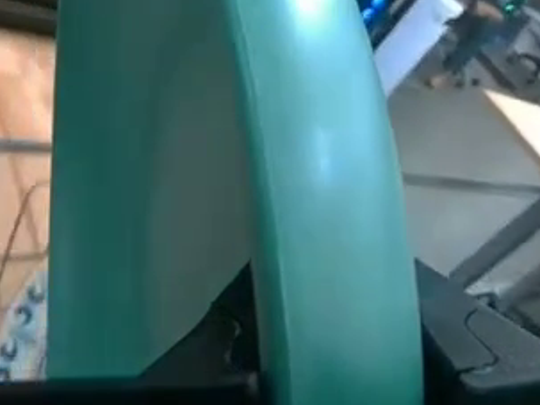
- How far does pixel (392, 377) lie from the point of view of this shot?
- ~6.2 centimetres
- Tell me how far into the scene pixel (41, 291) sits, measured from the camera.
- ~35.7 centimetres
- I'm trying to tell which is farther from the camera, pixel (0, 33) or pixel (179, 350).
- Pixel (0, 33)
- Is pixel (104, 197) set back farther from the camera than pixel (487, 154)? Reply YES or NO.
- NO
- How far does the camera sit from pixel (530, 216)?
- ~194.0 centimetres
